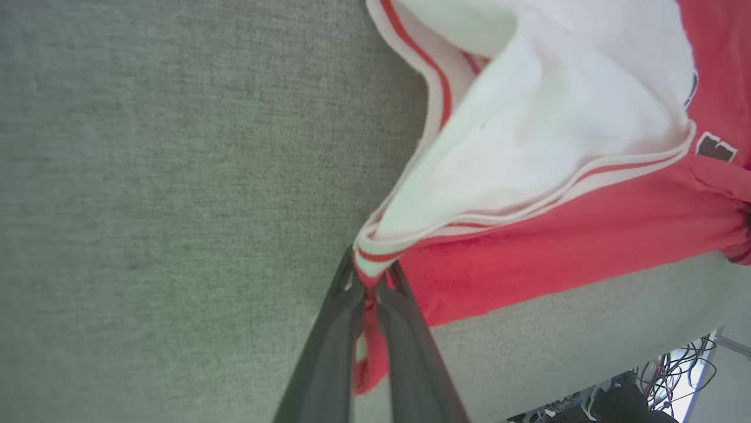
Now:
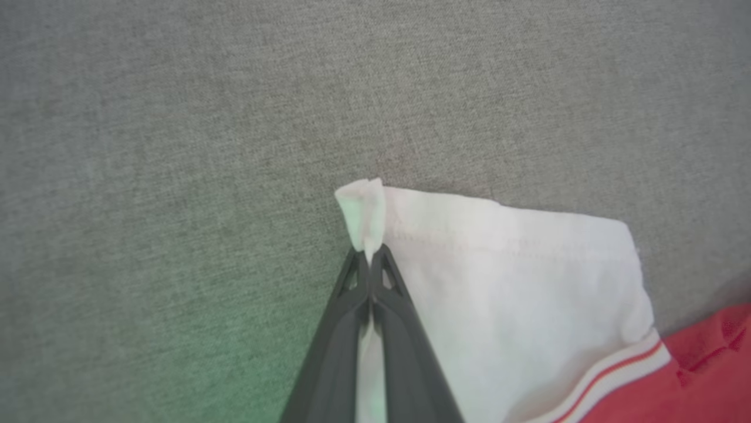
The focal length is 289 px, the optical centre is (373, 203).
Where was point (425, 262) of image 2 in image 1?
out of view
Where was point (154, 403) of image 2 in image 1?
out of view
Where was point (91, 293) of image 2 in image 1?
out of view
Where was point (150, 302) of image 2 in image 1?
out of view
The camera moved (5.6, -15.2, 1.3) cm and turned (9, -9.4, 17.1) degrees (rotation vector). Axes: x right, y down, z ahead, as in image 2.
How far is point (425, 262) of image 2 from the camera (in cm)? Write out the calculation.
Match in image 1: out of view, so can't triangulate
Depth by eye ≈ 11.3 cm
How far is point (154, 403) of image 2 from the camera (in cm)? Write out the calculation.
Match in image 1: out of view, so can't triangulate
Depth by eye ≈ 10.5 cm
